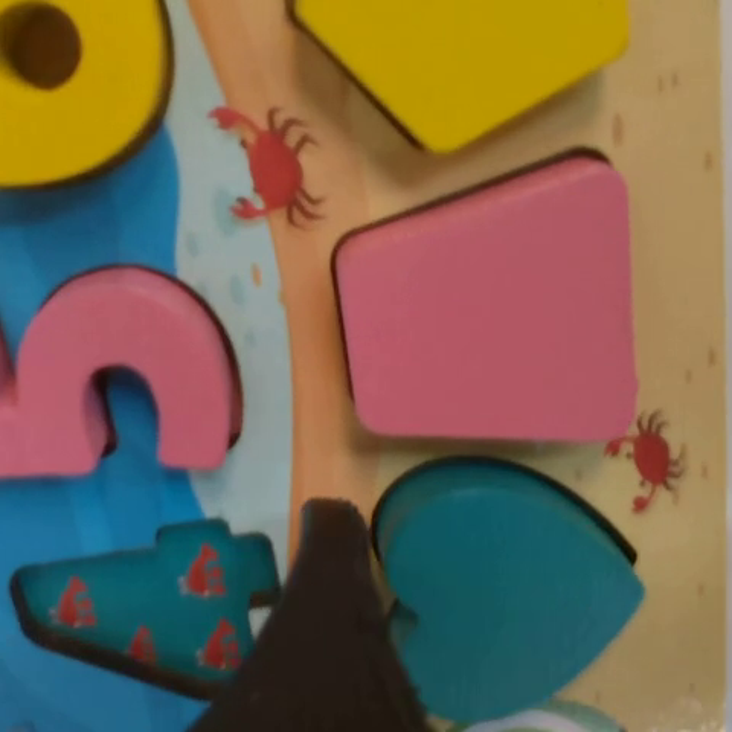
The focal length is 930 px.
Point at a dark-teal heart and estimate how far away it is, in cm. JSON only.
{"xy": [516, 586], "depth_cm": 12.0}
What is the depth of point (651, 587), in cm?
12.8
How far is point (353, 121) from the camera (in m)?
0.107
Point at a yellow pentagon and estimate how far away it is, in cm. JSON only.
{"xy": [455, 67], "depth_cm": 9.9}
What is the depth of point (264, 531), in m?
0.127
